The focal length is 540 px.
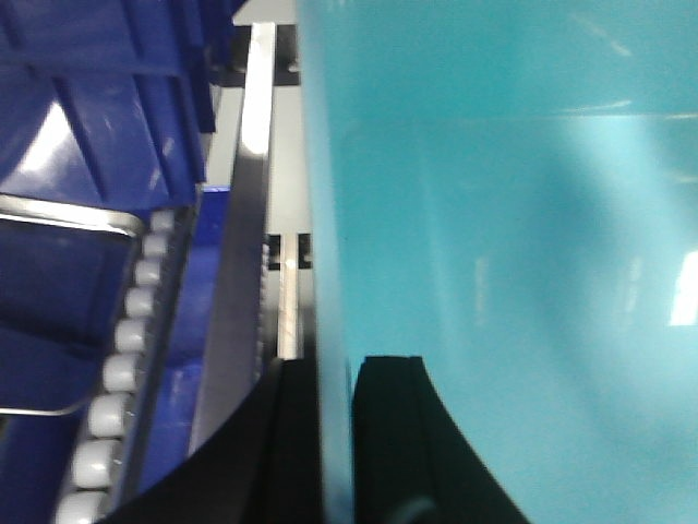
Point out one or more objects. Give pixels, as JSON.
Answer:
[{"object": "pale blue bin", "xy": [491, 274]}]

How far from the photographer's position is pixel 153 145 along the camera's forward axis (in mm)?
508

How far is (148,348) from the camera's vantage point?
0.45m

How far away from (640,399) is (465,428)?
69 millimetres

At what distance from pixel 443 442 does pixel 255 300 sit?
0.37m

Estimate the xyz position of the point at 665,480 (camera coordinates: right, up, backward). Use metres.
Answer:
(0.124, -0.092, -0.202)

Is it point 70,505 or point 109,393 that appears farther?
point 109,393

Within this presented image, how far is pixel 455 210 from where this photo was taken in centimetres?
22.2

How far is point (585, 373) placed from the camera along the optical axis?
0.21 meters

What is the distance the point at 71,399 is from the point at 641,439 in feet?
1.28

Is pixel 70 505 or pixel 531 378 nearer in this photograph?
pixel 531 378

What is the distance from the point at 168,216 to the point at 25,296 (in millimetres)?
149

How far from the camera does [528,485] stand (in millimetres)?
206

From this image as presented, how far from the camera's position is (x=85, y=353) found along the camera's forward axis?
0.46 m

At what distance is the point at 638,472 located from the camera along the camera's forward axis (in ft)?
0.67

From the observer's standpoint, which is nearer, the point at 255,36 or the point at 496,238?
the point at 496,238

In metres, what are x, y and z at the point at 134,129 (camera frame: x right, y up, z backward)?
(-0.184, 0.098, -0.497)

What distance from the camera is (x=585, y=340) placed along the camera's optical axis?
0.22 metres
